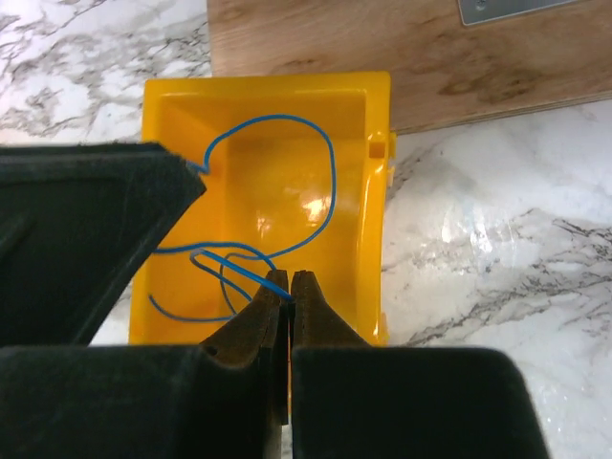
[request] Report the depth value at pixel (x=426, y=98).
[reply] 237 millimetres
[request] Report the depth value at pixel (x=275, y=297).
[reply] 110 millimetres
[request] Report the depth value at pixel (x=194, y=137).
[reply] 212 millimetres
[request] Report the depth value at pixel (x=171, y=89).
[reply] 180 millimetres
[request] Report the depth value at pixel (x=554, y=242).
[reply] 224 millimetres
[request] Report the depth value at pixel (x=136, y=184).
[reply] 84 millimetres
